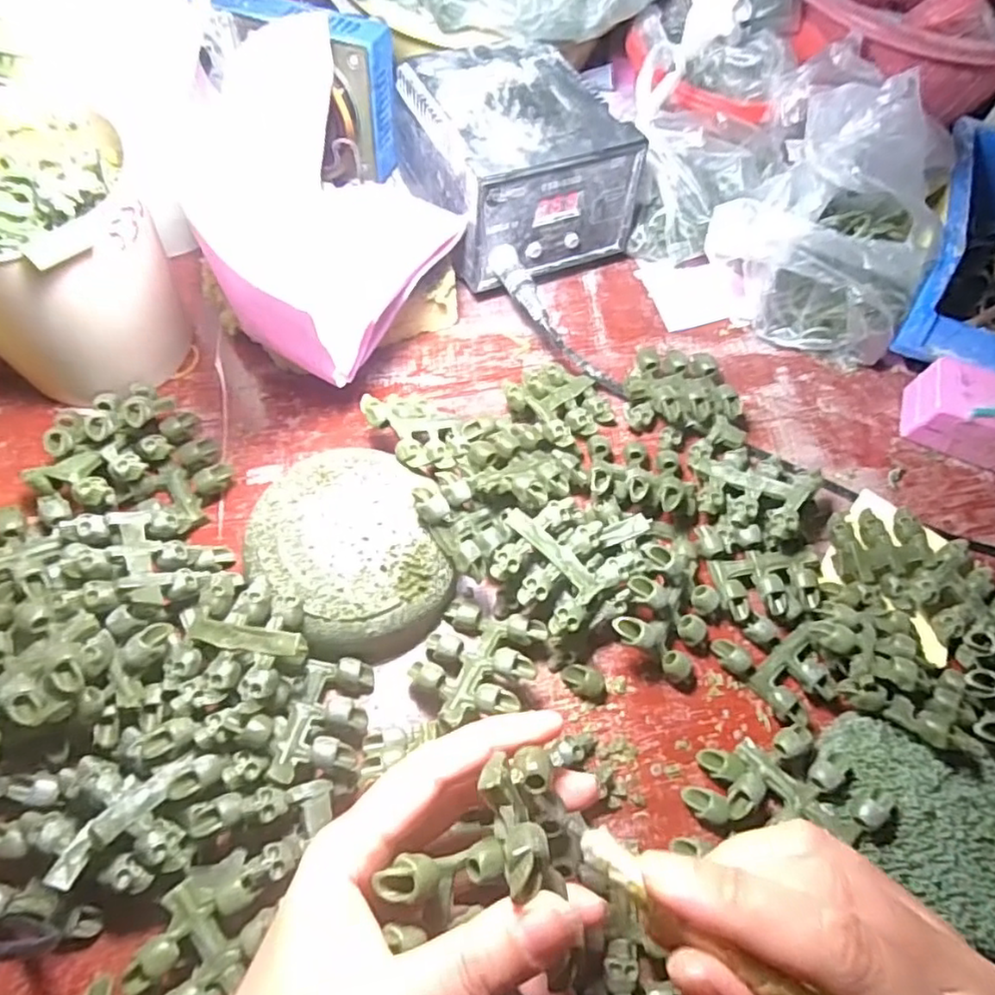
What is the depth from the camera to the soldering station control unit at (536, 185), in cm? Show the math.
Edge pixels: (397, 152), (646, 152)
Physical size parallel to the image plane: about 16.7 cm
Size in pixels = 646 - 397 = 249 px
Focal length: about 650 px
Distance from the camera = focal length * physical size / size in pixels = 650 * 16.7 / 249 = 43.6 cm
